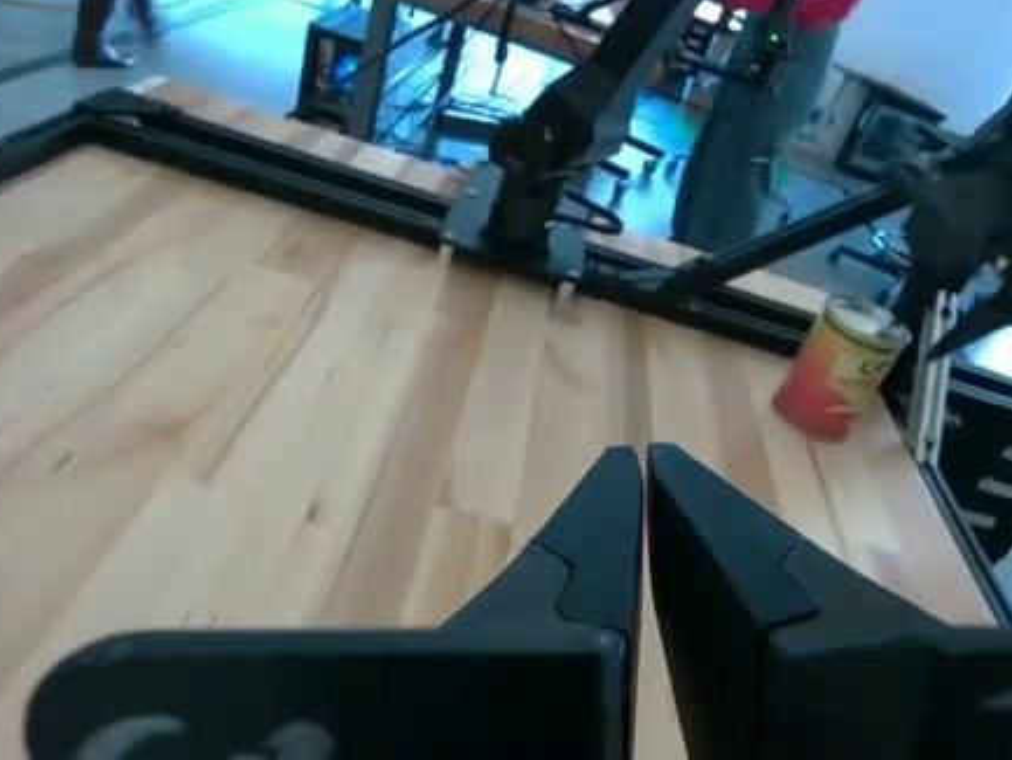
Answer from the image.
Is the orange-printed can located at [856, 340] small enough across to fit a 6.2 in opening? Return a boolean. True
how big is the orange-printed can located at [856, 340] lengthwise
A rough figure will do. That's around 11 cm.
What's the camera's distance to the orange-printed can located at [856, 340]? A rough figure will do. Maybe 56 cm.
